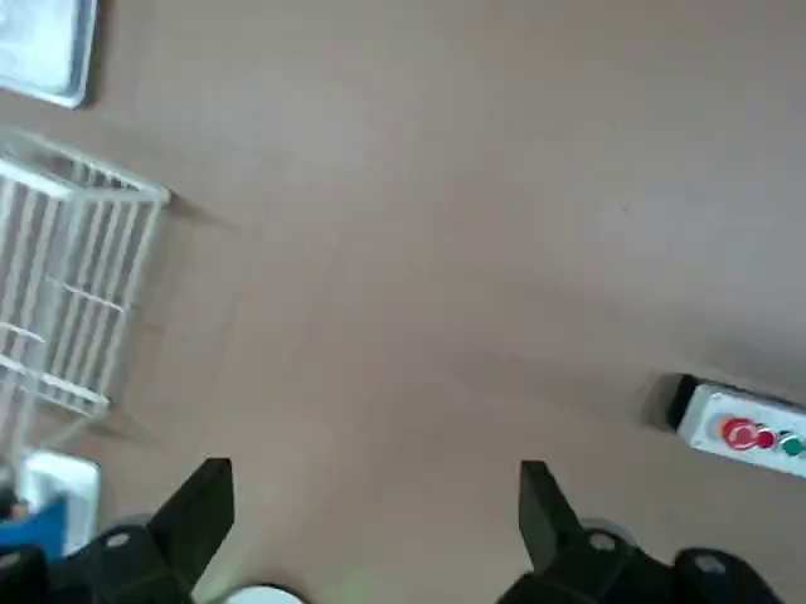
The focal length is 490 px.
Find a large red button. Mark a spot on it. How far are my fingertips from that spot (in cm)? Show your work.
Where the fingertips would meet: pixel (379, 467), depth ≈ 15.6 cm
Large red button: pixel (739, 430), depth ≈ 54.7 cm
Ahead = object depth - fingertip depth = 54.7 - 15.6 = 39.1 cm
Right of the fingertips ≈ 38.6 cm
Down from the fingertips ≈ 8.7 cm
Total distance = √(ahead² + right² + down²) = √(39.1² + 38.6² + 8.7²) = 55.6 cm
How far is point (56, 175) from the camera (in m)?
0.58
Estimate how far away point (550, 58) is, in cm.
54.8
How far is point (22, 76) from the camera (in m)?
0.56
